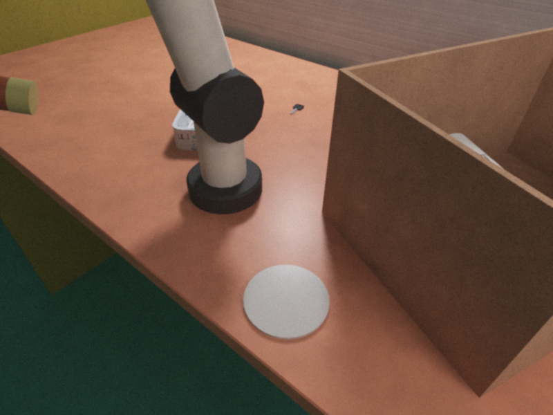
[request] Depth to pixel (x=122, y=268), please. Use cm.
[reply] approximately 162.6 centimeters
[request] How much distance separates the camera from pixel (x=114, y=166) (cm)?
[reply] approximately 65.8 centimeters
[request] Assess if pixel (x=174, y=91) is at a larger distance from the camera than pixel (x=50, y=189).
[reply] no
[request] Of the coaster @ (x=286, y=301) and pixel (x=236, y=176), which sits deeper in the scene?
[reply] pixel (x=236, y=176)
[request] Tell me the distance from the viewpoint to pixel (x=512, y=375). Use cm.
[reply] approximately 38.1 centimeters
